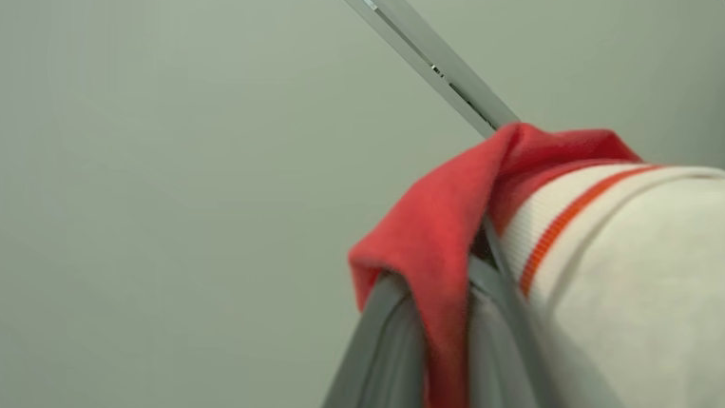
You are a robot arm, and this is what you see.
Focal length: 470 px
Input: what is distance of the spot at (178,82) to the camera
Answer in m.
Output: Approximately 0.543 metres
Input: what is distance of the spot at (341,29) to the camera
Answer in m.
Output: Approximately 0.648 metres
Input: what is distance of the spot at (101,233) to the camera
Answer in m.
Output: Approximately 0.480 metres
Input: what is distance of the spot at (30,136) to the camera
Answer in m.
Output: Approximately 0.478 metres
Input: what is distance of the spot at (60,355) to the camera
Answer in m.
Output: Approximately 0.447 metres
